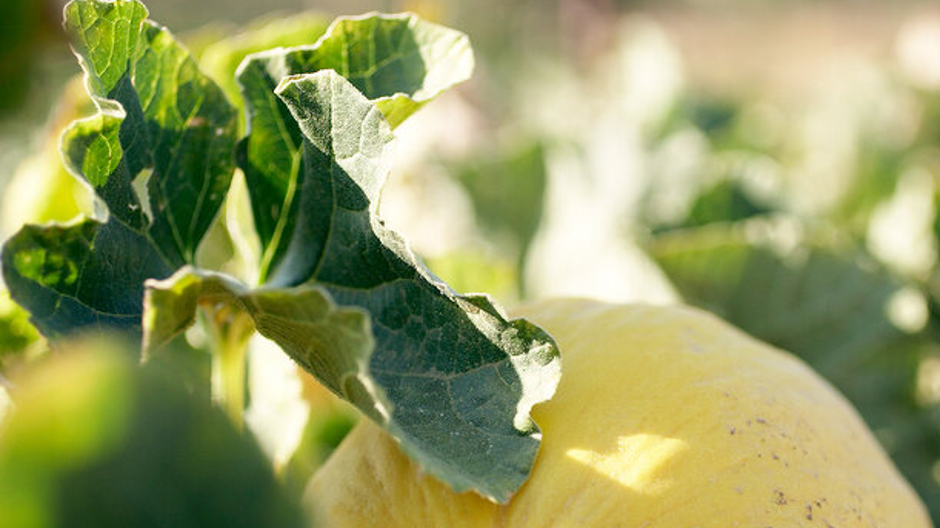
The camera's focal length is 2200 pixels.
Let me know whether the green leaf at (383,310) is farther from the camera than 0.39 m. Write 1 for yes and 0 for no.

1

